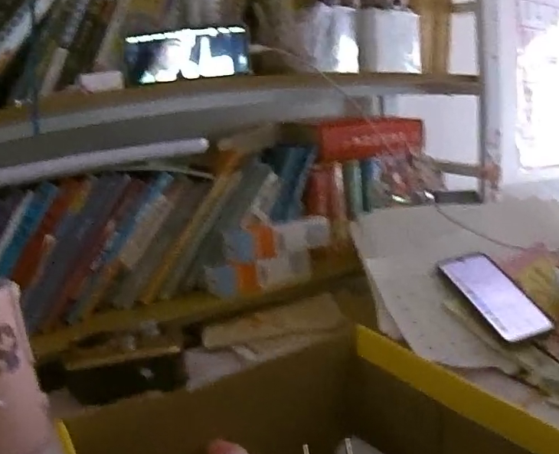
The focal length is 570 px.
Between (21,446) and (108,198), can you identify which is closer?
(21,446)

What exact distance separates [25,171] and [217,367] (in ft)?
1.081

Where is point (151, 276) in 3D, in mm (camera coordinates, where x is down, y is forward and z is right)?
(63, 771, -175)

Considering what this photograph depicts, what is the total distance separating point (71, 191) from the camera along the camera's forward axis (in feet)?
2.310

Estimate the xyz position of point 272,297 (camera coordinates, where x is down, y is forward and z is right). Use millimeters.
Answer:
(97, 792, -10)

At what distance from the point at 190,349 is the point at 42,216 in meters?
0.257

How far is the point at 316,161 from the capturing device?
2.946 ft

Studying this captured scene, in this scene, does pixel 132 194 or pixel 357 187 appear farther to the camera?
pixel 357 187

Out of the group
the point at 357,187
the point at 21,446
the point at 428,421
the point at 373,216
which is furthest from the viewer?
the point at 357,187

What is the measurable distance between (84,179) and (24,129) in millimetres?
108

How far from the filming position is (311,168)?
0.882 metres

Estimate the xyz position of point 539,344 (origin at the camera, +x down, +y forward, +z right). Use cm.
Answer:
(12.1, 57.3, 28.4)

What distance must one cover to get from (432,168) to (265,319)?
406 mm

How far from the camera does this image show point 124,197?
0.738 m

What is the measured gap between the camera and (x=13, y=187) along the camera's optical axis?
0.676 m

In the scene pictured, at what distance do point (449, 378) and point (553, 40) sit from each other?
54.89 inches

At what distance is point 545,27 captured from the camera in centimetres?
139.0

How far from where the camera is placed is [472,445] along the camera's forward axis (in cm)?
32.8

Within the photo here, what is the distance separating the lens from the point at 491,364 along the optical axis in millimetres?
569

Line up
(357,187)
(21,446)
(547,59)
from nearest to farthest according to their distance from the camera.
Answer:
(21,446) < (357,187) < (547,59)

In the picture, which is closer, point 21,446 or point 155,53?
point 21,446

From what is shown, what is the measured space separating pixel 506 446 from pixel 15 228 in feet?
2.008

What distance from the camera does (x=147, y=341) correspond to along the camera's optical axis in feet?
1.991
